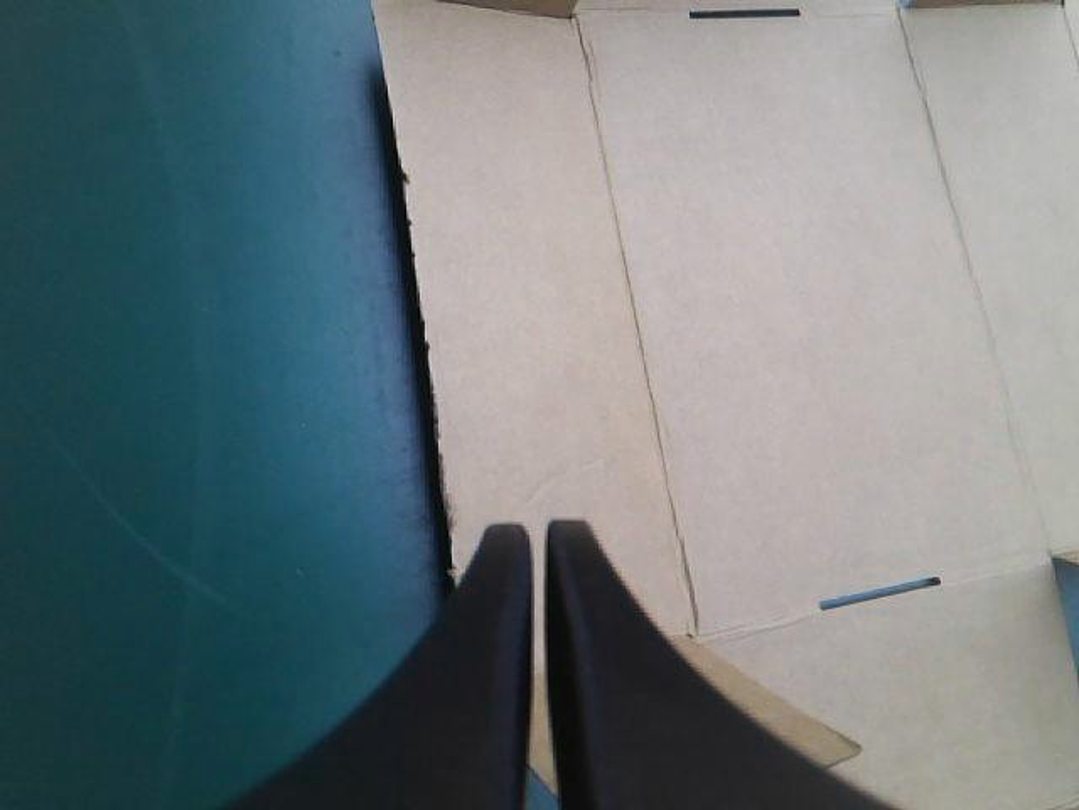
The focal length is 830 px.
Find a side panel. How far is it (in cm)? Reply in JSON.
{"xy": [523, 304], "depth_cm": 35.1}
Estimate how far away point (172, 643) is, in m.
0.289
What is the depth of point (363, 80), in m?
0.358
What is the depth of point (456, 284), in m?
0.346
